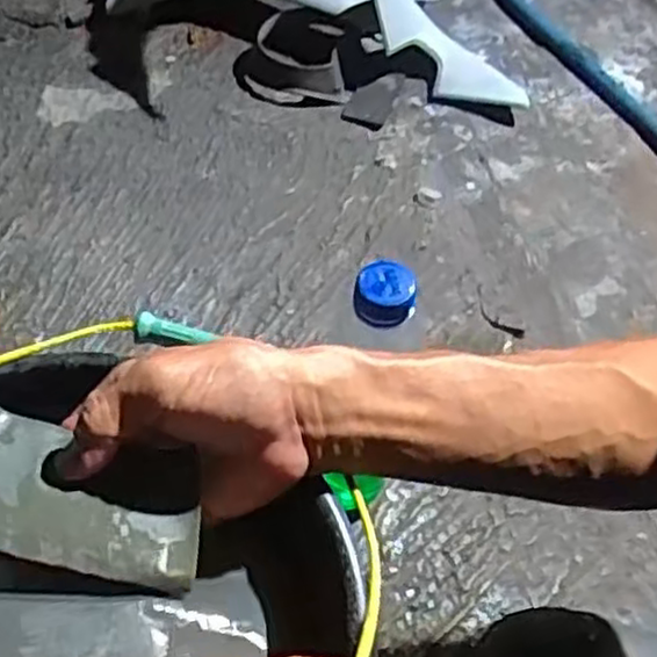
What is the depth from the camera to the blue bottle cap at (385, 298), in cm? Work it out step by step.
Opposite edges: (385, 259), (385, 328)
True size parallel to the image plane ≈ 3.7 cm
Size in the image = 328 - 259 = 69 px
Focal length ≈ 820 px
Depth = focal length · true size / size in the image = 820 · 3.7 / 69 = 44.0 cm
